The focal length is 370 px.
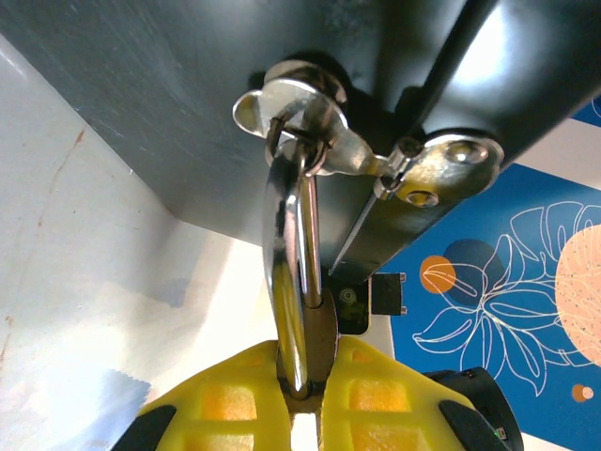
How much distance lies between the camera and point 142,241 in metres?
0.142

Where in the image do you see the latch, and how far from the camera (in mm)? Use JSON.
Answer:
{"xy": [319, 103], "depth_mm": 60}

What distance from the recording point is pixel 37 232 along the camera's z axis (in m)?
0.089

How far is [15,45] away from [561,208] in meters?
0.746

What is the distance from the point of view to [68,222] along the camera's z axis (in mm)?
98

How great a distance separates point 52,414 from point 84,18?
4.81 inches

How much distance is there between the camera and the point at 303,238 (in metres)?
0.074

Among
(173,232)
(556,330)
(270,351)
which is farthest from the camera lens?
(556,330)

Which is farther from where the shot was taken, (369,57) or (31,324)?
(31,324)

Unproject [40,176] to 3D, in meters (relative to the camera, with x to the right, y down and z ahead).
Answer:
(-0.060, -0.011, 0.084)

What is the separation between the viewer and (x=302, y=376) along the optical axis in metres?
0.072

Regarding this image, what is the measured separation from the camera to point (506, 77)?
0.049 metres

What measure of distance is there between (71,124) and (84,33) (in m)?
0.030

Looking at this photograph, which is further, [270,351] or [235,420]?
[270,351]

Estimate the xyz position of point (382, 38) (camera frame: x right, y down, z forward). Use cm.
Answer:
(1.1, -2.6, 5.0)

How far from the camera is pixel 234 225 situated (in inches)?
6.24

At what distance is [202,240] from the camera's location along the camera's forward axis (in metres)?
0.212

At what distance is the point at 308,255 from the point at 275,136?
1.04 inches
